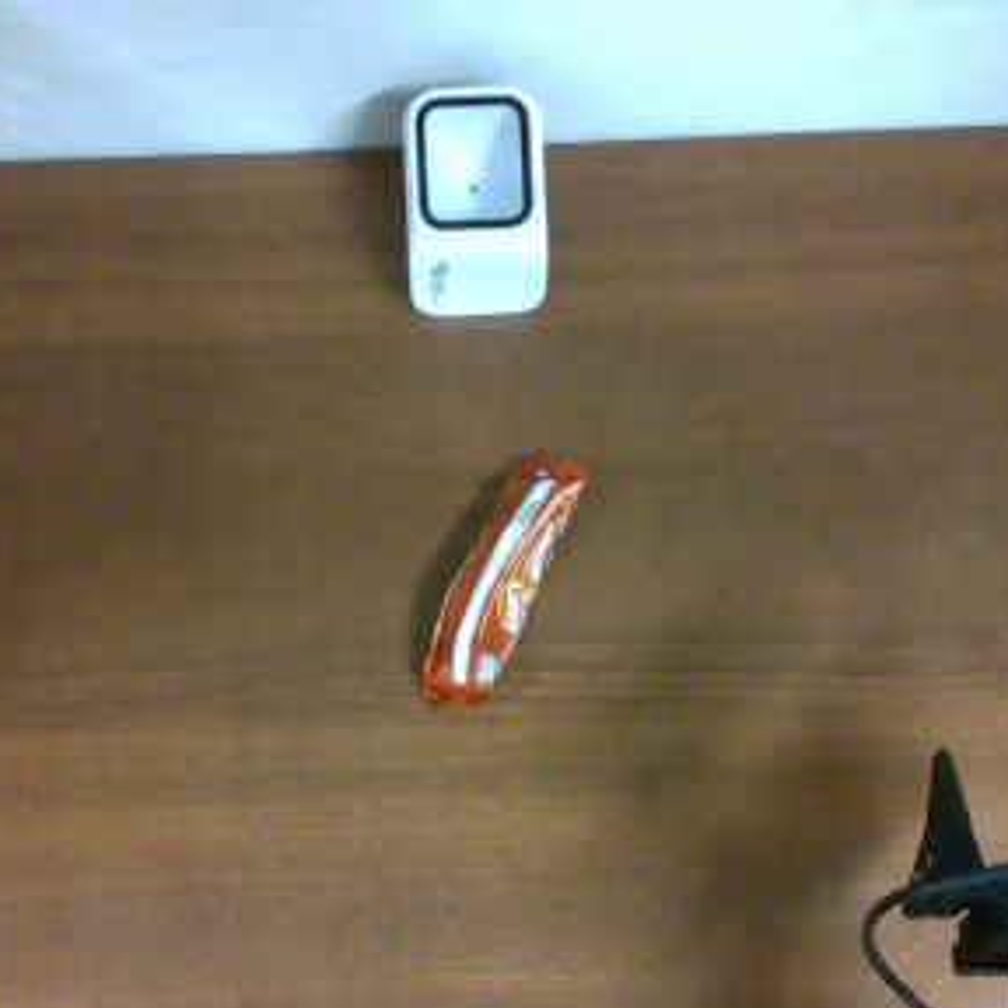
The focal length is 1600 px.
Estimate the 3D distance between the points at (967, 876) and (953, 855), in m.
0.011
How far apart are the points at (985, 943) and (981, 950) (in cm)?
1.0
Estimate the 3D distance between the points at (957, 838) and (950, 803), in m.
0.022
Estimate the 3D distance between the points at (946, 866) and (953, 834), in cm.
2.0
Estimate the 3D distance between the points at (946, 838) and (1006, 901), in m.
0.038
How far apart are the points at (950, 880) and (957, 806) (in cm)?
4.4
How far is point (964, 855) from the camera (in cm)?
71.4
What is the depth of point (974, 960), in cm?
73.7
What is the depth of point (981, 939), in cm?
71.0
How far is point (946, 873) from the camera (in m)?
0.709
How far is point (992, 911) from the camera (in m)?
0.702
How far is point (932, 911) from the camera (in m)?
0.738
